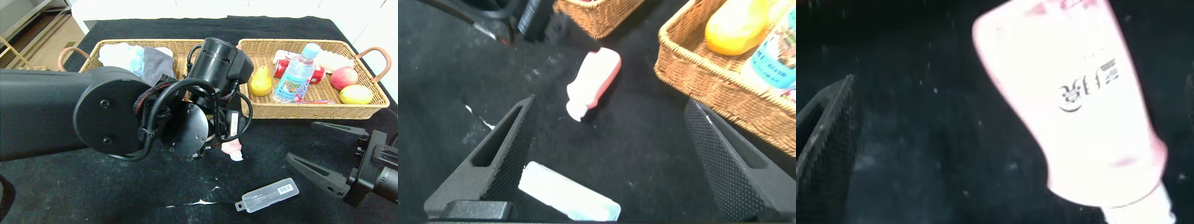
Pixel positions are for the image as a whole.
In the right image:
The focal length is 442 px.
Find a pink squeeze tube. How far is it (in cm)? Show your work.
Pixel: (1085, 89)
Edge pixels: (1026, 128), (1136, 73)
Apparent size = sqrt((1136 - 1026)^2 + (128 - 73)^2) = 123 px
Actual size ≈ 4.9 cm
Depth = focal length * actual size / apparent size = 442 * 4.9 / 123 = 17.6 cm
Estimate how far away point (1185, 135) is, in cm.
20.8
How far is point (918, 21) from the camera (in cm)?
18.9
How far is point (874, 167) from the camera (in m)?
0.19
